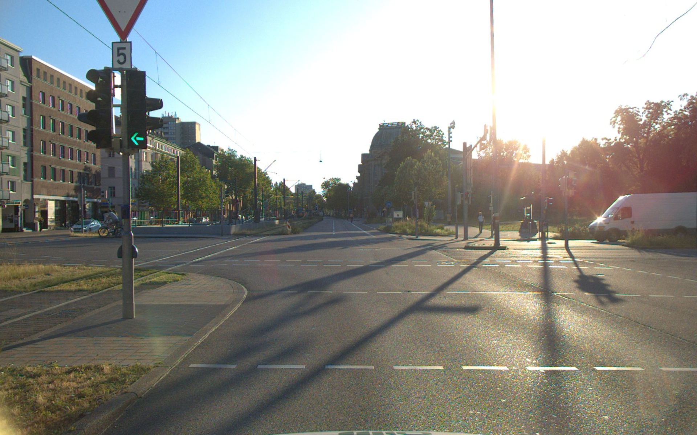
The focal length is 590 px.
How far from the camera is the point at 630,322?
8.65 metres

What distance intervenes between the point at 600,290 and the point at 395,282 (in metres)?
4.38

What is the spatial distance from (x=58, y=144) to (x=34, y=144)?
632 centimetres

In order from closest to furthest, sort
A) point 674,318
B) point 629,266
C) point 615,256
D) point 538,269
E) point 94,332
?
point 94,332 → point 674,318 → point 538,269 → point 629,266 → point 615,256

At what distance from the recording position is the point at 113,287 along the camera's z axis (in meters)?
12.9

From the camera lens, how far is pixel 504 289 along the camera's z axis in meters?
12.5

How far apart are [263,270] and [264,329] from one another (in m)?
8.19

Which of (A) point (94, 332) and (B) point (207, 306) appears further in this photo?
(B) point (207, 306)

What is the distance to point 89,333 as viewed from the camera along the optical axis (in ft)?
25.0

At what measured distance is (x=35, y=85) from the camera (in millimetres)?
73958

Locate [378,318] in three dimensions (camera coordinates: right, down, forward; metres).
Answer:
(0.36, 1.50, 8.78)

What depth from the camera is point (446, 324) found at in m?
8.34

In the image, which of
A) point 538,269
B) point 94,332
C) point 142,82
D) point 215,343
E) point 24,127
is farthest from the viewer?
point 24,127

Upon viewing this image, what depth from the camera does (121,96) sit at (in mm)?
8661

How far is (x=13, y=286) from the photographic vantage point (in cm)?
1267

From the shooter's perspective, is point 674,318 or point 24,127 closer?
point 674,318

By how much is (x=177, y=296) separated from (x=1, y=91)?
66.1 metres

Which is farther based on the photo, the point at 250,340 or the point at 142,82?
the point at 142,82

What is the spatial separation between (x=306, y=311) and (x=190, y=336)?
8.15 feet

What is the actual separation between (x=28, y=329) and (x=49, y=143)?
78.3m

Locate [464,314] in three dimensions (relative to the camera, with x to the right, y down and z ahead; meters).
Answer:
(1.70, 1.48, 9.05)

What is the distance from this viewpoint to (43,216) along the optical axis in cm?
7655

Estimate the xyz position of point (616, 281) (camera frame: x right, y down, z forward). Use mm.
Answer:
(6393, 1567, 14281)
